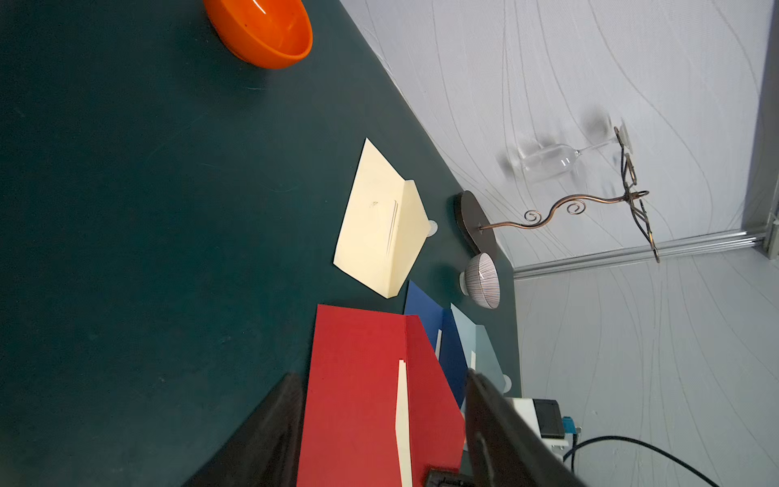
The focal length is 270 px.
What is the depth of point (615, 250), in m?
0.806
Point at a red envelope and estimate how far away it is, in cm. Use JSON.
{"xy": [363, 342], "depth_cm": 32.8}
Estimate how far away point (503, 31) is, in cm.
48.4
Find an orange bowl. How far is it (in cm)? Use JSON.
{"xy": [263, 29], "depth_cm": 31.7}
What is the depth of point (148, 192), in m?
0.213
